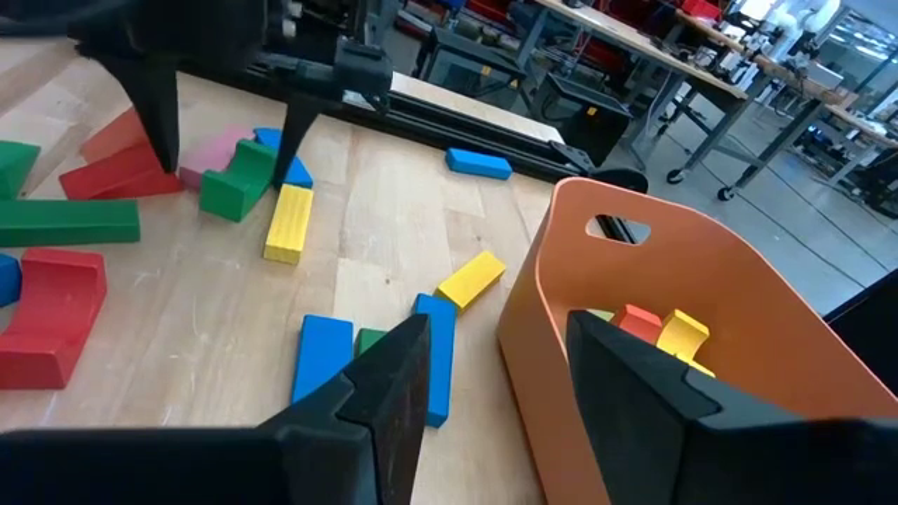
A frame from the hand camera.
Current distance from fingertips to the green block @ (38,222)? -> 10.6 inches.
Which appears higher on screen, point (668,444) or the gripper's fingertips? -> The gripper's fingertips.
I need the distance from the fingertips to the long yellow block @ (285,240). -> 9.0 inches.
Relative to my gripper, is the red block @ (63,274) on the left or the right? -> Left.
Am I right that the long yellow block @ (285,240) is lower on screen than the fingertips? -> No.
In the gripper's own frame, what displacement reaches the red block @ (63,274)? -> Left: 7.8 inches, then down: 1.2 inches, then forward: 4.1 inches.
